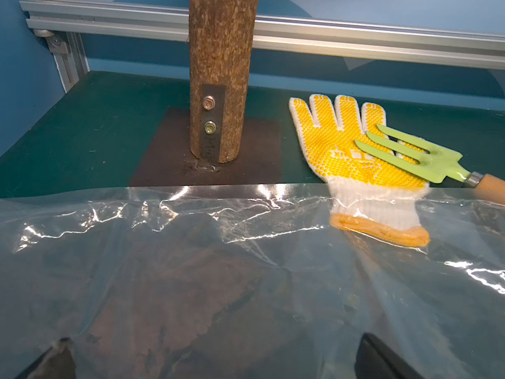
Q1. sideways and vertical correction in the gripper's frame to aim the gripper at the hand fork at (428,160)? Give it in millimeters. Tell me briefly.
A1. Move 206 mm right and 34 mm down.

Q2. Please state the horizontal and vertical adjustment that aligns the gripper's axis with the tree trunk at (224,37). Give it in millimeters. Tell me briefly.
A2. Go 5 mm right and 72 mm up.

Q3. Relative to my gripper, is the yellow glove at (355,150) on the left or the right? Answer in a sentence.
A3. To bring the tool in line with the yellow glove at (355,150), nudge it right.

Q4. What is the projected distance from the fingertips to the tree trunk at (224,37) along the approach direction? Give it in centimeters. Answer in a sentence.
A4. Ignoring sideways offset, the tree trunk at (224,37) is ahead of the fingertips along the tool axis by 16.0 cm.

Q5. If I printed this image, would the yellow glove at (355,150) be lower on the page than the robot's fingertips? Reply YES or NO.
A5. NO.

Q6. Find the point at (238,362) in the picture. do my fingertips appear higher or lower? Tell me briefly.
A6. In the picture, the fingertips appear higher than the point at (238,362).

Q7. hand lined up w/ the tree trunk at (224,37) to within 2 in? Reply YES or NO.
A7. NO.

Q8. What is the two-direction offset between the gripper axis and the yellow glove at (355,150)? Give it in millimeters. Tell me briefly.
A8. You'd move 139 mm right and 31 mm down.

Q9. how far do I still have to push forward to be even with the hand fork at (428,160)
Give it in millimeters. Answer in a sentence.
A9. Along the tool axis, the hand fork at (428,160) sits beyond the tool tip by 184 mm.

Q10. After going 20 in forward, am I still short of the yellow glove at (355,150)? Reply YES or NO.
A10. NO.

